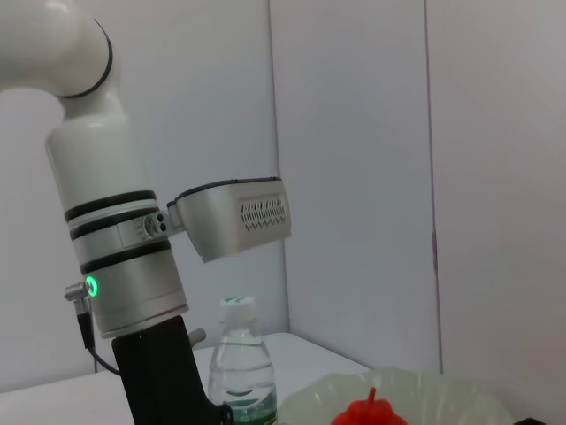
Query: How far does the camera sit from the surface at column 361, row 297? (Unit: centimeters)
Result: 80.2 cm
Query: How far does the camera sit from the bottle at column 242, row 372? (Unit: centimeters)
Result: 45.2 cm
Query: How far does the camera sit from the surface at column 276, row 65? (Unit: centimeters)
Result: 98.0 cm
